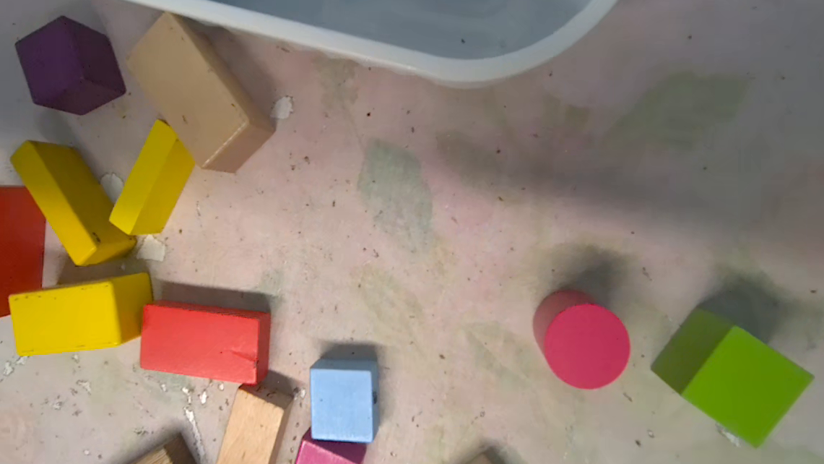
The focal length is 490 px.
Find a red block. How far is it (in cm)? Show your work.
Location: (198, 341)
Edges: (141, 335), (268, 350)
Size in pixels = sqrt((268 - 141)^2 + (350 - 335)^2) = 128 px
True size: about 6.2 cm
Depth = focal length * true size / size in pixels = 490 * 6.2 / 128 = 23.7 cm
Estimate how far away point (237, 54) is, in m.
0.231
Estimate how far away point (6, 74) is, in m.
0.260
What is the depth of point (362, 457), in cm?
21.9
